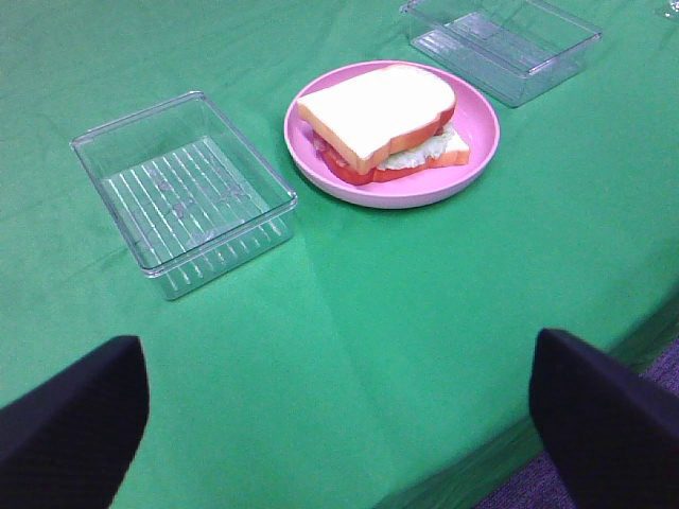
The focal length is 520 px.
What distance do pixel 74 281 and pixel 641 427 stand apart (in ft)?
1.457

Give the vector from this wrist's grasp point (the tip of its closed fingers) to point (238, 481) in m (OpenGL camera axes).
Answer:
(-0.063, -0.127, -0.214)

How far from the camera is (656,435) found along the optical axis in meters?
0.079

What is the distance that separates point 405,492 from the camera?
0.333 metres

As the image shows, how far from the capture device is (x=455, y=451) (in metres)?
0.346

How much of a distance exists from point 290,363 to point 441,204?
207mm

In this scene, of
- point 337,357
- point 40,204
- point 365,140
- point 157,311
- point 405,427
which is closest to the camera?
point 405,427

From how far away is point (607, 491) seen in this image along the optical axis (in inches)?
3.65

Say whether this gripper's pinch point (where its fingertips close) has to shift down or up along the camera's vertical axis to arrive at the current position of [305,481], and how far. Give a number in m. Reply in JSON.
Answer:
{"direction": "down", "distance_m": 0.127}

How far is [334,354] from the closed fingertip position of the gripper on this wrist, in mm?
276

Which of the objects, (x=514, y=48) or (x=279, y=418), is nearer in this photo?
(x=279, y=418)

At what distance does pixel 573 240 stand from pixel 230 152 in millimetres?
329

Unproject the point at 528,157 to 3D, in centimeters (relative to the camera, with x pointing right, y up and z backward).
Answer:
(19.2, 7.4, -52.7)

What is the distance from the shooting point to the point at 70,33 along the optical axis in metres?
0.700

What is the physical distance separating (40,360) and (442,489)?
11.99 inches

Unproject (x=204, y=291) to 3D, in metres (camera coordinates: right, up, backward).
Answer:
(-0.109, -0.049, -0.430)

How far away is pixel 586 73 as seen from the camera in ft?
2.025

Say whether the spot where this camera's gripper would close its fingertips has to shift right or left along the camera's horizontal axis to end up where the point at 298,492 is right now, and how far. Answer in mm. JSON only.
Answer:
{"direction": "left", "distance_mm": 24}

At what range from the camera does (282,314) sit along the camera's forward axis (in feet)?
1.358

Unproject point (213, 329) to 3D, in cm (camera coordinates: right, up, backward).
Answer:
(-9.6, -7.6, -40.6)

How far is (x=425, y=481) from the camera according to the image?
0.338 m

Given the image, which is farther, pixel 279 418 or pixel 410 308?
pixel 410 308

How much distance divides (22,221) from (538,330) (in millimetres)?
457

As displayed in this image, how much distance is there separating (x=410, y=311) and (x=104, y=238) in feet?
0.906

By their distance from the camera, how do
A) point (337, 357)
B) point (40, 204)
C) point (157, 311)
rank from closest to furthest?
1. point (337, 357)
2. point (157, 311)
3. point (40, 204)

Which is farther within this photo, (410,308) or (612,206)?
(612,206)

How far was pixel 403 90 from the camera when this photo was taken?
20.04 inches
